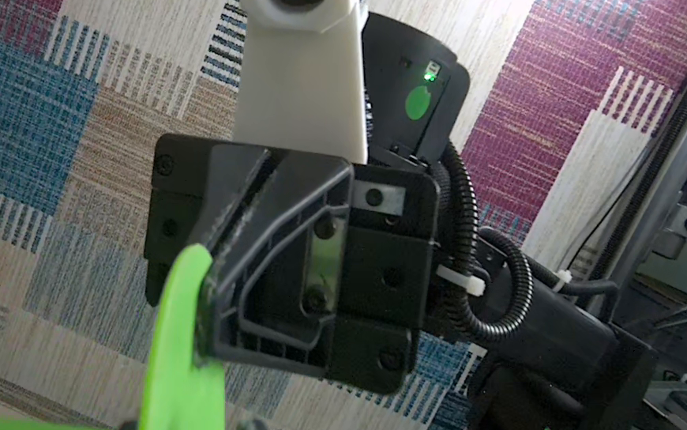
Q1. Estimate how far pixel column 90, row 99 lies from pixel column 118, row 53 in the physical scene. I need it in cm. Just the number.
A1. 7

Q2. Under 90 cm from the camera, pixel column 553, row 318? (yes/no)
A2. Yes

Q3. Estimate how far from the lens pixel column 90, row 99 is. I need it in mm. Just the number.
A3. 645

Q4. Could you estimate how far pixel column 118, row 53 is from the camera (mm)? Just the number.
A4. 637

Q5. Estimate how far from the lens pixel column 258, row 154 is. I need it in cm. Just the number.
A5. 18

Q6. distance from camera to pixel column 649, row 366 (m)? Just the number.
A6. 0.49

